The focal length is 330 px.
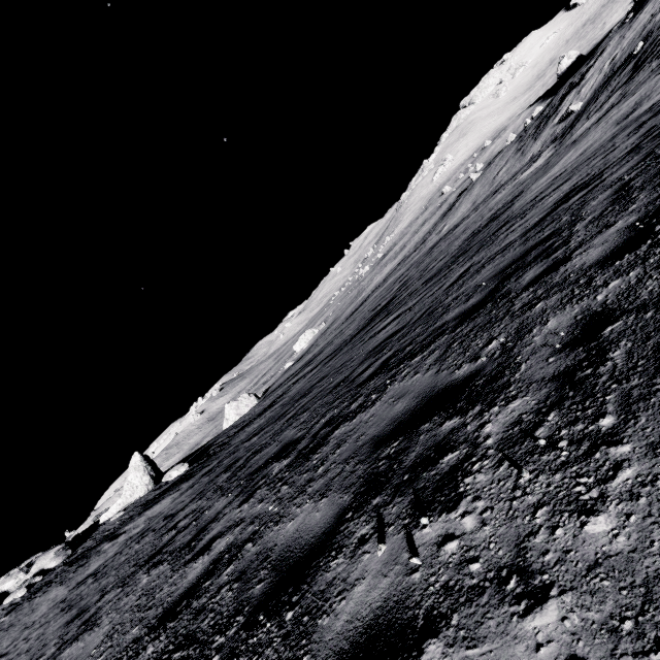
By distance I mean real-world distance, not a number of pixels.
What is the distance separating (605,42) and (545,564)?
57.5 metres

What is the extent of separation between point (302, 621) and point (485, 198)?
34.8 m

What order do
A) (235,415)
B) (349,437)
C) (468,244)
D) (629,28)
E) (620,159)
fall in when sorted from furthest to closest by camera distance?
(235,415)
(629,28)
(468,244)
(620,159)
(349,437)

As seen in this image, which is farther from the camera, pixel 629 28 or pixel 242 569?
pixel 629 28

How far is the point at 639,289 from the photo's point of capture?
2.24 metres

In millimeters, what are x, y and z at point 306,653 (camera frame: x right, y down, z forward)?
(-120, 1672, 1707)

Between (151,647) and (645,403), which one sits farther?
(151,647)

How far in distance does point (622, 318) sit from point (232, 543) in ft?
14.5

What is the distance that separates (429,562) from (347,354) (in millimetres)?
11423

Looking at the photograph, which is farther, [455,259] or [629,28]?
[629,28]

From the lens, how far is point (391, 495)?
2350 mm

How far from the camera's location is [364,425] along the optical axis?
4.06 metres

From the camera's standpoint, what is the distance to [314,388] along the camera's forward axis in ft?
37.3

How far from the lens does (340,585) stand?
6.40 ft

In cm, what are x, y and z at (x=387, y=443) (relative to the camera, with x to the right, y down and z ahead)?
(54, 108, 313)

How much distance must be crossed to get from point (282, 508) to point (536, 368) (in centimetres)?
300

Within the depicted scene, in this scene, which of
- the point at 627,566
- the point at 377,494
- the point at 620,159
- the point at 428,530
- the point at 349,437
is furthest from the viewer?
the point at 620,159

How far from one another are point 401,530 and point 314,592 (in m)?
0.71

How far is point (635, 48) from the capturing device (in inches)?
771

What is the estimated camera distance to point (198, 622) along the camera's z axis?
2.89 metres

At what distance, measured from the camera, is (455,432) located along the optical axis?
2.43 metres

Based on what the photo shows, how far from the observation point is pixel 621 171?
5945mm

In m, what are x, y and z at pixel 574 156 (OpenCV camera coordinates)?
(9.90, -7.02, 13.34)
